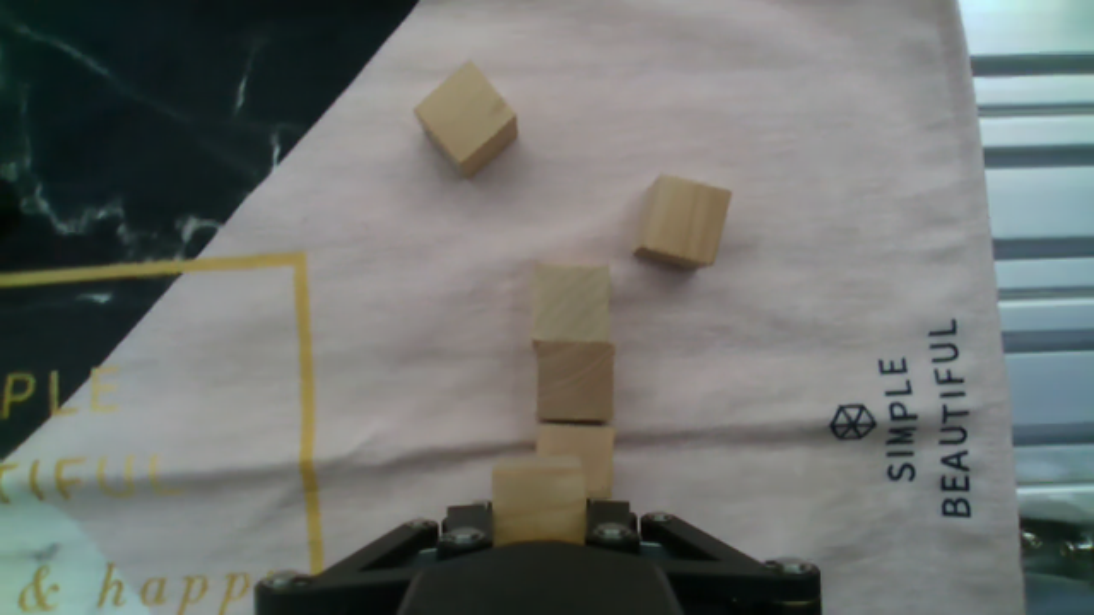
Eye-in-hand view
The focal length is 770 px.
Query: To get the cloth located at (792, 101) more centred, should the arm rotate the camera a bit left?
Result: no
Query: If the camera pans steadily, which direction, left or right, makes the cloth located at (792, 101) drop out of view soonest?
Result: left
